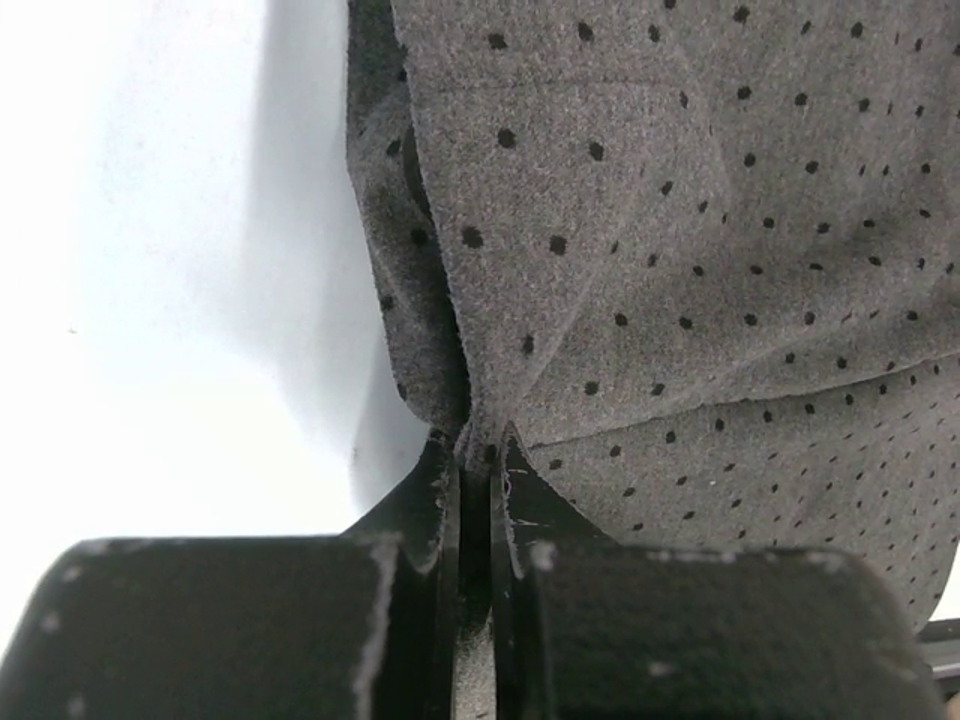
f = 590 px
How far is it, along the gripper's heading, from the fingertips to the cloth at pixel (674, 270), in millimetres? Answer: 50 millimetres
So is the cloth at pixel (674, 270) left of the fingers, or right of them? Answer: right
